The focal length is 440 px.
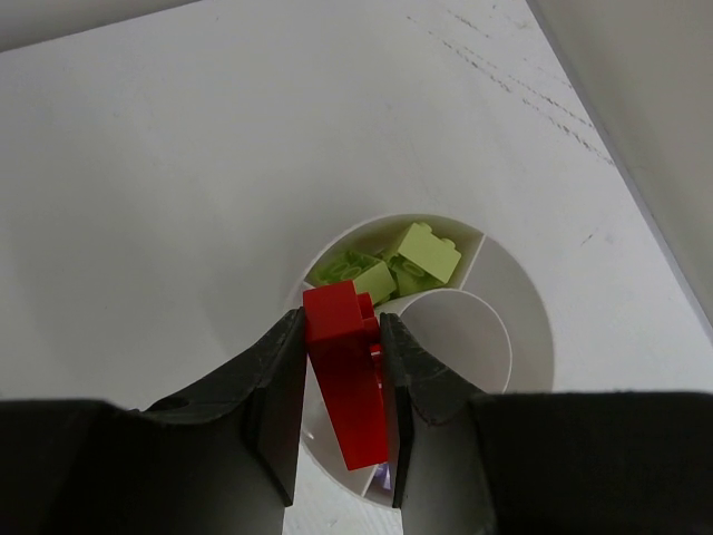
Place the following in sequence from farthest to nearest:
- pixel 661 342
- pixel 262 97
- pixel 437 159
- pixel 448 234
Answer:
pixel 661 342 > pixel 437 159 > pixel 262 97 > pixel 448 234

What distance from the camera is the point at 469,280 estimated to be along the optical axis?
0.250 meters

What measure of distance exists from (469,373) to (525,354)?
1.67 inches

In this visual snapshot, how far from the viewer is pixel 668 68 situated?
0.347 metres

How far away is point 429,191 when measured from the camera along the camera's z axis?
0.334 m

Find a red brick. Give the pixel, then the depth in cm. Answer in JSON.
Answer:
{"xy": [348, 379], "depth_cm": 13.9}

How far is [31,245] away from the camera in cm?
26.1

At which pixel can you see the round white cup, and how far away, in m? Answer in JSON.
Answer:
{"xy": [524, 334], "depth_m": 0.243}

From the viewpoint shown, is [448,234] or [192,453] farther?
[448,234]

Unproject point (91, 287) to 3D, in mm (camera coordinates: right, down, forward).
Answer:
(-164, 8, 265)

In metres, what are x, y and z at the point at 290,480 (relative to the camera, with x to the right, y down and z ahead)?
(-0.017, 0.050, 0.106)

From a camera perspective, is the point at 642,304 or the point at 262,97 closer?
the point at 262,97

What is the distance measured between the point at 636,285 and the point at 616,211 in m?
0.067

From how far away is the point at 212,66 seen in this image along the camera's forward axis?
1.005 feet

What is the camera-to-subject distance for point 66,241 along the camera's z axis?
0.871 ft

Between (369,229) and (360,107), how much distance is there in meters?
0.145

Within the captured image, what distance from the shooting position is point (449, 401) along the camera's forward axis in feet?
0.244

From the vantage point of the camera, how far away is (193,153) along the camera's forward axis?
293mm

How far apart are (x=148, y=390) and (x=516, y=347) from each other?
220 mm
